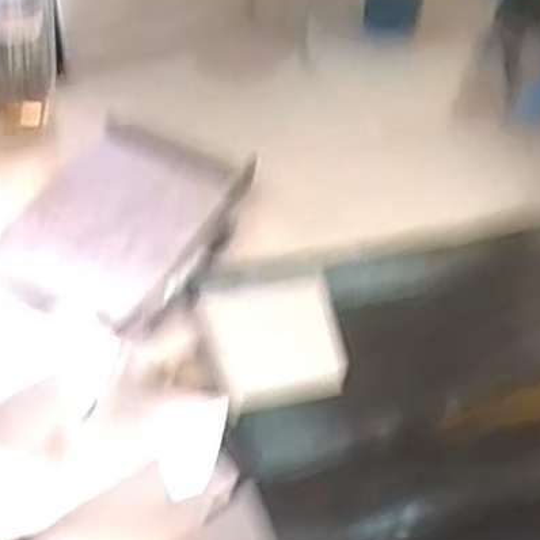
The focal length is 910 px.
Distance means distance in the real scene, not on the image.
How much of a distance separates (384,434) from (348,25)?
56.3cm

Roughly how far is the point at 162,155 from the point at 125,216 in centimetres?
8.4

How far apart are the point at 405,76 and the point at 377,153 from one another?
0.288 feet

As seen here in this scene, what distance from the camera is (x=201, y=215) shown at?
0.762 meters

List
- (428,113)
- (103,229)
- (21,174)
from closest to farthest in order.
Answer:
1. (103,229)
2. (21,174)
3. (428,113)

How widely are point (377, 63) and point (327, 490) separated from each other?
49.8 cm

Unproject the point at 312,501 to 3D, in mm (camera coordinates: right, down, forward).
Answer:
(25, 137, 562)

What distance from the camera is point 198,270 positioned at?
720 millimetres

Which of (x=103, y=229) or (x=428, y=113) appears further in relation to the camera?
(x=428, y=113)

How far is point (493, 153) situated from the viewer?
939mm

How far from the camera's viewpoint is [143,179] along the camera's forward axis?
778 mm

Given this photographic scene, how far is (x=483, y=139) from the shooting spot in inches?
36.84

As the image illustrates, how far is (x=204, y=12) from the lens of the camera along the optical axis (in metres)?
0.965

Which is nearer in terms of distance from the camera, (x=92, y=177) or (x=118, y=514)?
(x=118, y=514)

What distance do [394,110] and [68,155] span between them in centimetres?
33.4

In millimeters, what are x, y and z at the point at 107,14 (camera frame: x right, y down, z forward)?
(-169, -265, 917)

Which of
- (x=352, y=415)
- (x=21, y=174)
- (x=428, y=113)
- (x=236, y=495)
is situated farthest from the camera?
(x=428, y=113)

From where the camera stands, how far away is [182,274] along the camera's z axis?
2.341 feet

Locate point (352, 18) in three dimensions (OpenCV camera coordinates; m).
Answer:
(0.094, -0.290, 1.025)

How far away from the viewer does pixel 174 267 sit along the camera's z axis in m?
0.715

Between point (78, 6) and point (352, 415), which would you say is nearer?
point (352, 415)

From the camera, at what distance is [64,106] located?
0.881m

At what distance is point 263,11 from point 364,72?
0.469 ft
